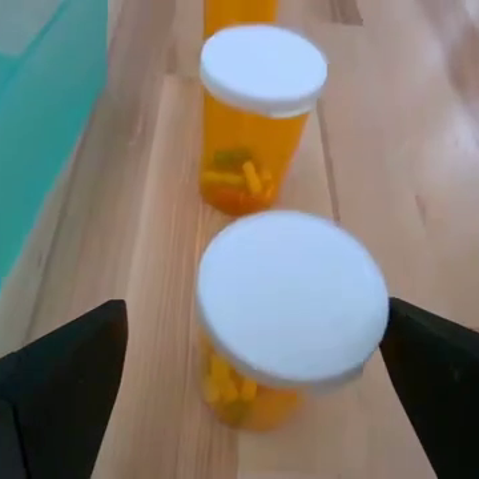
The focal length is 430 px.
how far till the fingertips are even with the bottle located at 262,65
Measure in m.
about 0.063 m
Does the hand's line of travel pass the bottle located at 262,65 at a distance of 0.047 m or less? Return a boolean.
false
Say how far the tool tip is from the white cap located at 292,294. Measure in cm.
about 1.5 cm
